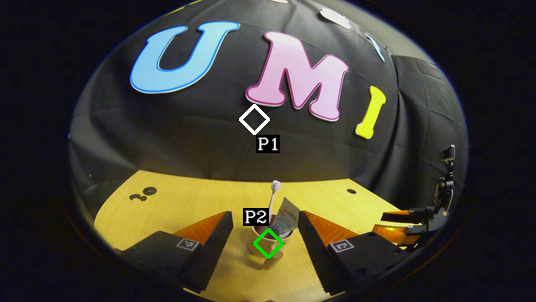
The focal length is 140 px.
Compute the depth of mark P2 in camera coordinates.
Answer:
0.169m
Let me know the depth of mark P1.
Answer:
0.387m
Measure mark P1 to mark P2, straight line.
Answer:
0.355m
